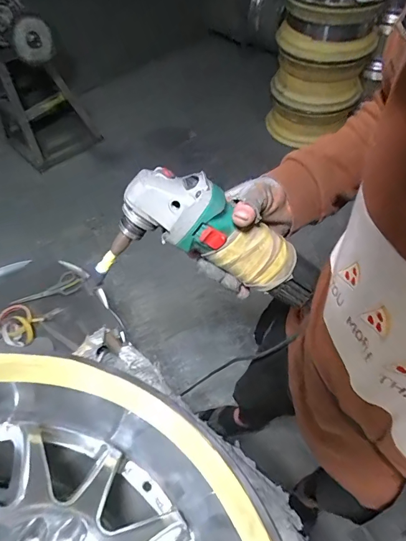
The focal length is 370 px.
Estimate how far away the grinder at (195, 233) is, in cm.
40.9
